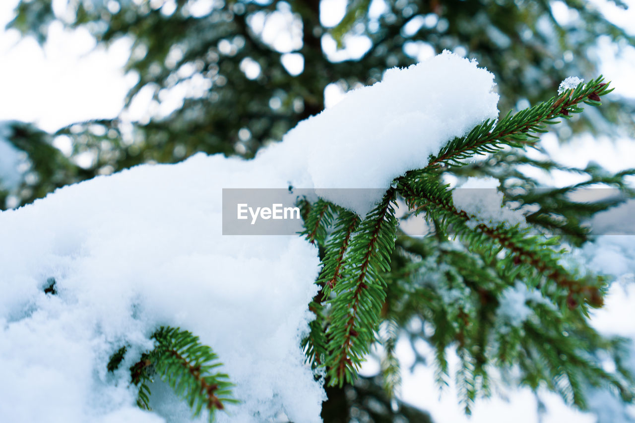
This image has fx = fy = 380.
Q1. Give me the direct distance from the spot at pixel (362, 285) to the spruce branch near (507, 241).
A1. The distance is about 8.8 cm.

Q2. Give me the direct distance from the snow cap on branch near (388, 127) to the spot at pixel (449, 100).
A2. The distance is about 4.5 cm.

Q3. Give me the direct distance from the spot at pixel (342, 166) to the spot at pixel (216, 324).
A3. The distance is about 13.4 cm.

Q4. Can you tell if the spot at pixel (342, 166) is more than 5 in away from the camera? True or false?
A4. True

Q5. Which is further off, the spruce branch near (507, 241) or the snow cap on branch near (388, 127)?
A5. the snow cap on branch

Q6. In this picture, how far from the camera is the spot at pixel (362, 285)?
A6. Roughly 23.5 cm from the viewpoint.

